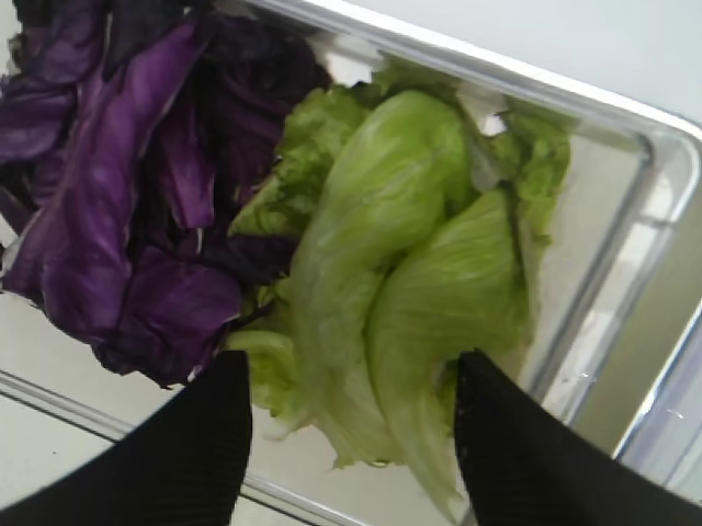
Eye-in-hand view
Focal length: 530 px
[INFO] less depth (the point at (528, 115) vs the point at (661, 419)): the point at (528, 115)
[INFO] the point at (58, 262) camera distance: 16.5 cm
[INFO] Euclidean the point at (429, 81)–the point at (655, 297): 9.8 cm
